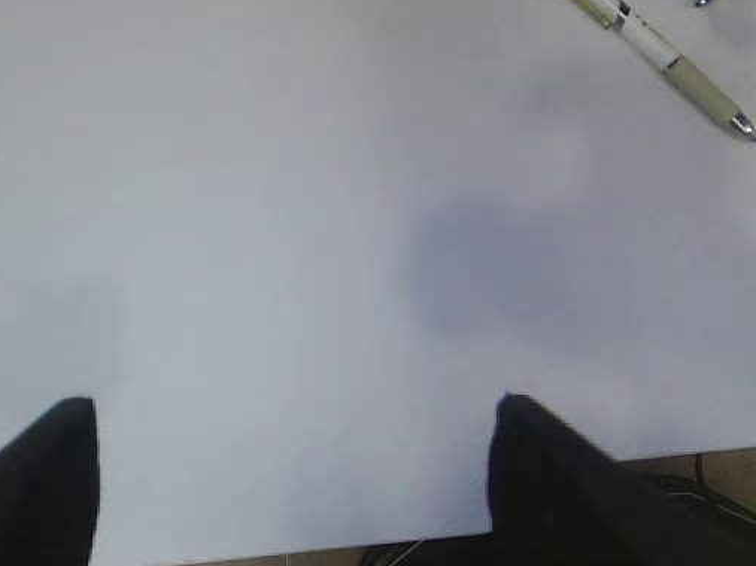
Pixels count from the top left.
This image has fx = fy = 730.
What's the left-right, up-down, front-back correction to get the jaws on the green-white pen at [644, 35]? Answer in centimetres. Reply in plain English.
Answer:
It needs 17.9 cm right, 4.3 cm up and 28.6 cm forward.
